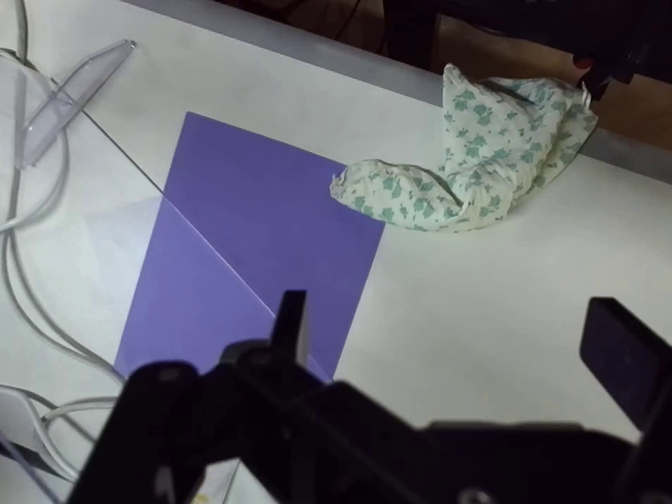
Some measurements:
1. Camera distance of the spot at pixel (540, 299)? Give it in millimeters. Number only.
563
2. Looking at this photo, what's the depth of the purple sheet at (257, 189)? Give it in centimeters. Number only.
59.5
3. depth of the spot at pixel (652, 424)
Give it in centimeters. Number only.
8.8
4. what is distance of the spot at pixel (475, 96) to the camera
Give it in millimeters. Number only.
549
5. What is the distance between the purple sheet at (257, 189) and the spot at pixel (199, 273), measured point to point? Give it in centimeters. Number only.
12.1
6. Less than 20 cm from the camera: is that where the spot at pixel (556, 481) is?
Yep.
